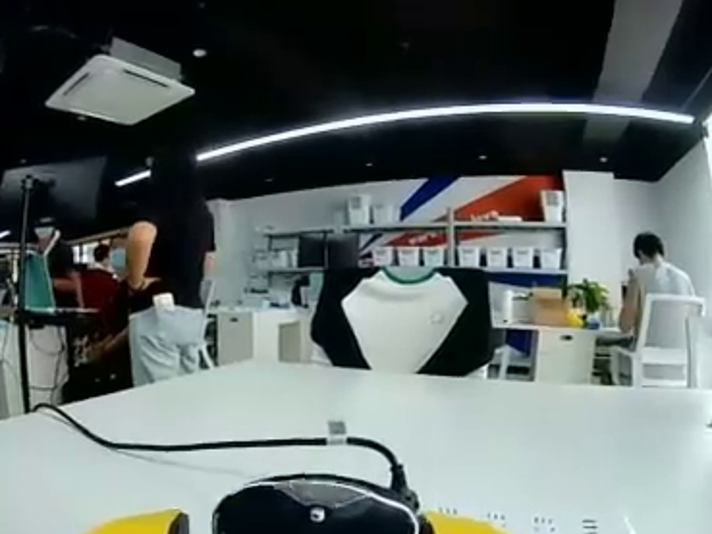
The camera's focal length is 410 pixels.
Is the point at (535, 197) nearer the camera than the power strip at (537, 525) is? No
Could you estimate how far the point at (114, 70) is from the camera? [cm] 227.6 cm
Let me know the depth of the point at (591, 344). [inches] 86.9 in
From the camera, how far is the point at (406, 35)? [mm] 2854 mm
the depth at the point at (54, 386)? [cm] 149.3 cm
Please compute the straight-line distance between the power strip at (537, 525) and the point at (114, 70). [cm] 316.4 cm
